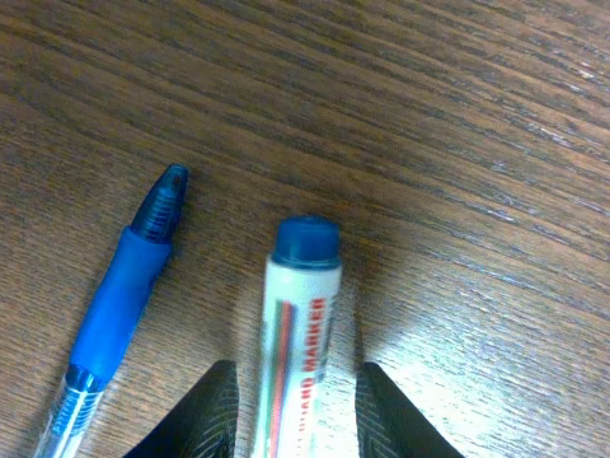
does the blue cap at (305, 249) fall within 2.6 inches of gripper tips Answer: yes
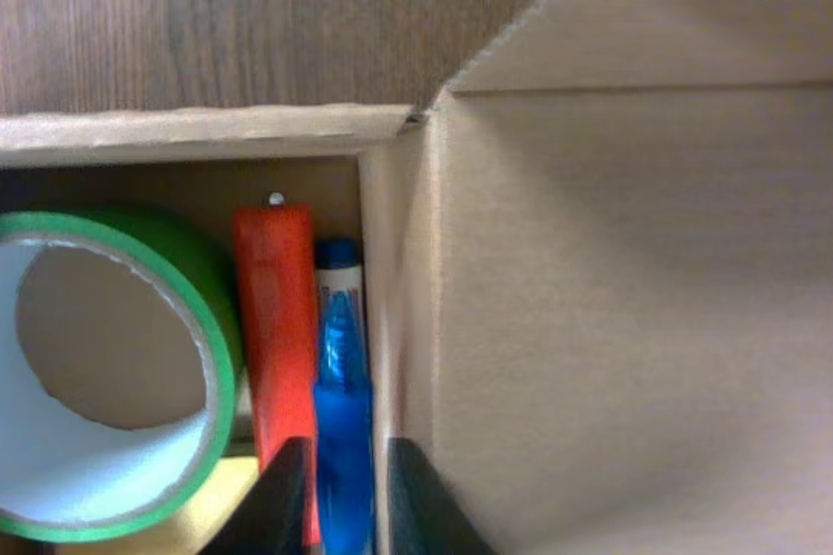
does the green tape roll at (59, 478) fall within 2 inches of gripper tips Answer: no
